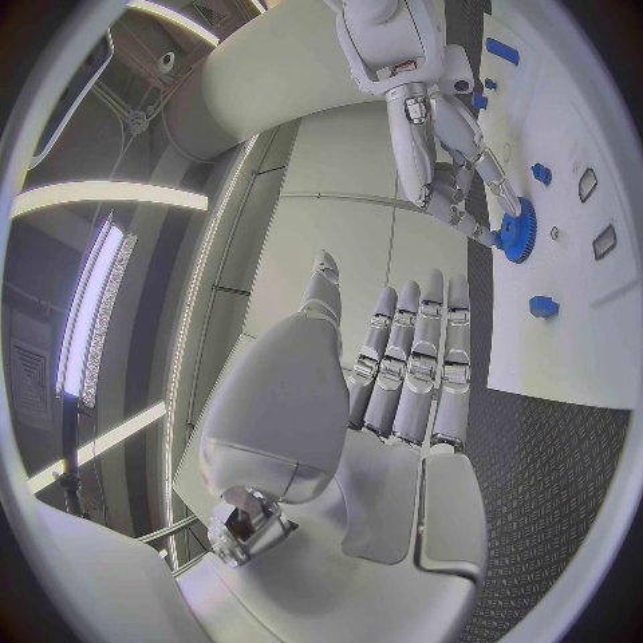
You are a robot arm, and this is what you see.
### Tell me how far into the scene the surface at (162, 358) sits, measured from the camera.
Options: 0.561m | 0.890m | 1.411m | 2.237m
1.411m

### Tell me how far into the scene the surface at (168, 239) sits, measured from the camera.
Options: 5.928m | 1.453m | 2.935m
1.453m

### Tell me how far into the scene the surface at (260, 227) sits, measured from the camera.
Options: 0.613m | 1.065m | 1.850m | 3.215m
1.850m

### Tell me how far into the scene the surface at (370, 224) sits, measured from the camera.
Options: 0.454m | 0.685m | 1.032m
1.032m

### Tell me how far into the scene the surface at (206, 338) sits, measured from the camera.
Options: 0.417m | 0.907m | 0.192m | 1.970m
1.970m

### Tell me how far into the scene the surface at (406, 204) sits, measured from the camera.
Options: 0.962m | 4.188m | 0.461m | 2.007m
0.962m

